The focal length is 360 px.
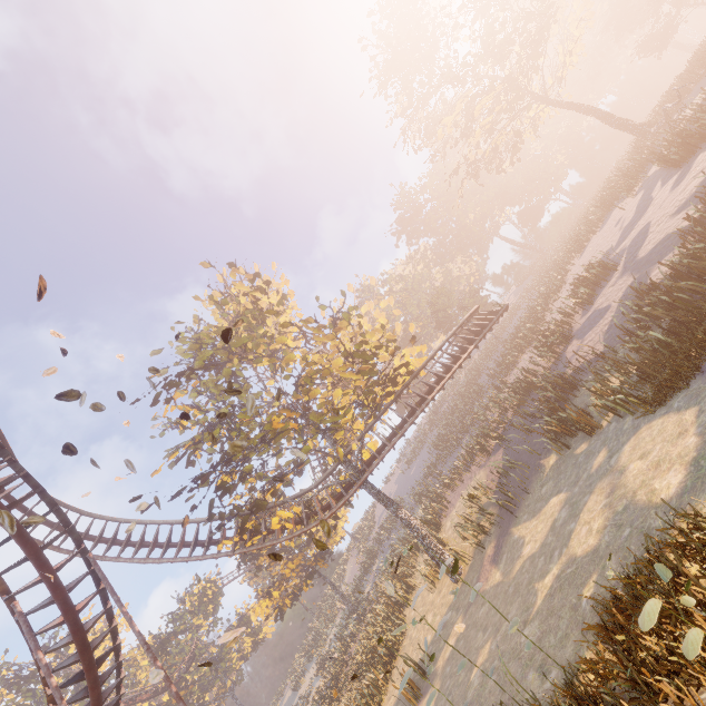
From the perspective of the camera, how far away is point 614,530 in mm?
7270

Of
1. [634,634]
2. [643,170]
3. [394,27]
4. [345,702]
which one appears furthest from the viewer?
[394,27]

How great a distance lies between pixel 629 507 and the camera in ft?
23.9

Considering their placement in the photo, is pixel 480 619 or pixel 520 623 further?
pixel 480 619

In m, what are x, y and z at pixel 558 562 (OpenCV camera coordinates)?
(5.08, 5.20, 8.80)

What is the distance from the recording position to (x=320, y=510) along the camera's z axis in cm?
2034

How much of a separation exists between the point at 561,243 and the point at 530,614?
57.2m

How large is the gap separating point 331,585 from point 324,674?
8252mm

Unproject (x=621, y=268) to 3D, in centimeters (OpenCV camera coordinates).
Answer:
(1451, -453, 1920)

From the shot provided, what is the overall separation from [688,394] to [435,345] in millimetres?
67582

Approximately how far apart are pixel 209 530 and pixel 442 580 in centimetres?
1376

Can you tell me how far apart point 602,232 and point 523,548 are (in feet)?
90.5

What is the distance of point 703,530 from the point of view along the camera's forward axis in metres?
4.80

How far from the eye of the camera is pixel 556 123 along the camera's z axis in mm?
71540

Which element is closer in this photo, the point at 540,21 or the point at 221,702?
the point at 540,21

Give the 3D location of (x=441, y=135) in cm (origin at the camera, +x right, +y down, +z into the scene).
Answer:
(730, -1798, 2944)

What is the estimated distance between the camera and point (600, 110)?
2975 centimetres

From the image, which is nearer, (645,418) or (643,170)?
(645,418)

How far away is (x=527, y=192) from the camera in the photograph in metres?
61.0

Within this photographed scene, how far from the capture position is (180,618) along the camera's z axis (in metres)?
46.8

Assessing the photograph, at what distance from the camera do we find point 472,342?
23.8 metres

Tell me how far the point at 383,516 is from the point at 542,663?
52710 millimetres

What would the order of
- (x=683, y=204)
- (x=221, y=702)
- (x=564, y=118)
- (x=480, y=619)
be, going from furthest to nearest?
(x=564, y=118)
(x=221, y=702)
(x=683, y=204)
(x=480, y=619)
